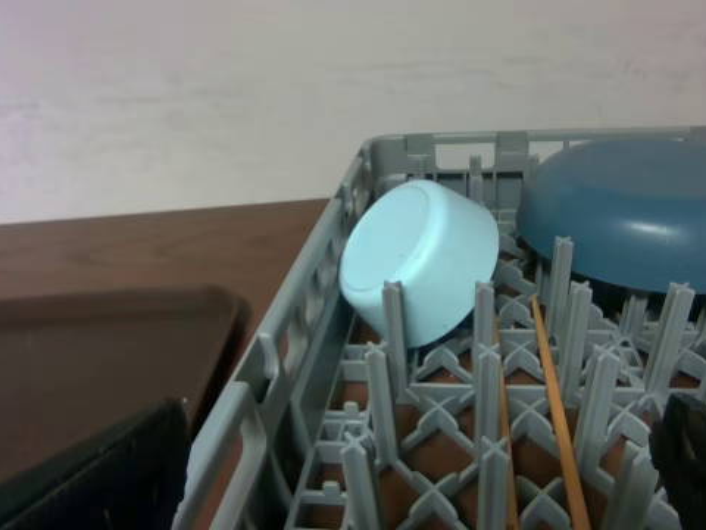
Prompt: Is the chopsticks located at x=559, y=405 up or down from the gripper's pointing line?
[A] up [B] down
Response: B

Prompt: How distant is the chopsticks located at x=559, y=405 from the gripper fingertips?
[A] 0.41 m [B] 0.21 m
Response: B

